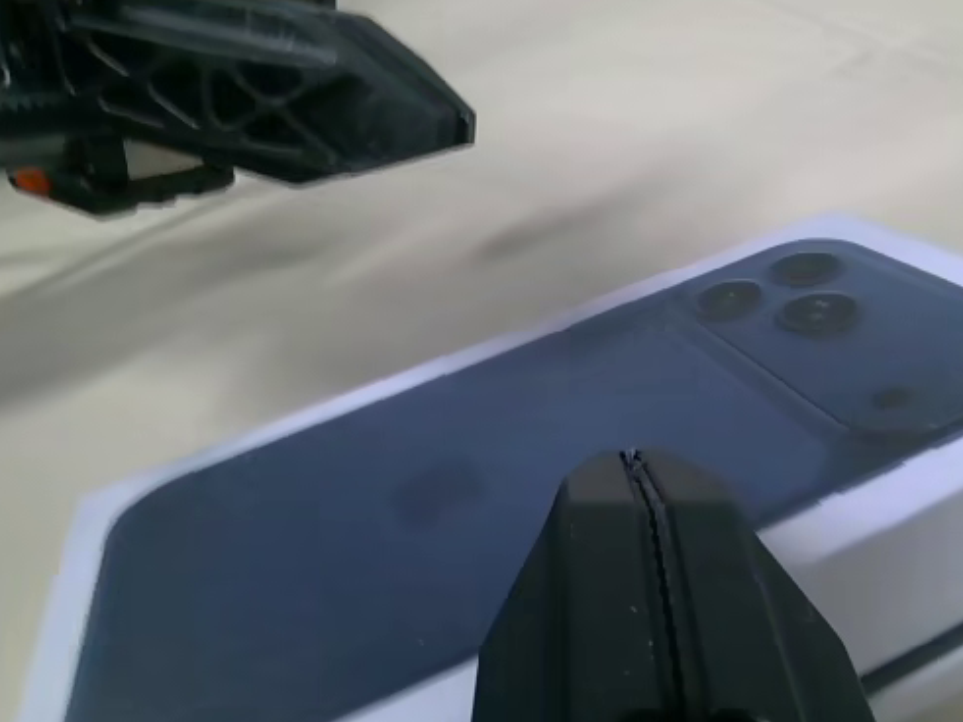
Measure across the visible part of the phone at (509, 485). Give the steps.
Real size ≈ 14.4 cm
Opposite edges: (76, 680), (954, 286)
Apparent size = √((954 − 76)² + (680 − 286)²) = 962 px
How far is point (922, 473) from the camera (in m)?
0.098
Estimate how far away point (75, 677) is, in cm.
10.1
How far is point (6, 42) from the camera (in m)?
0.136
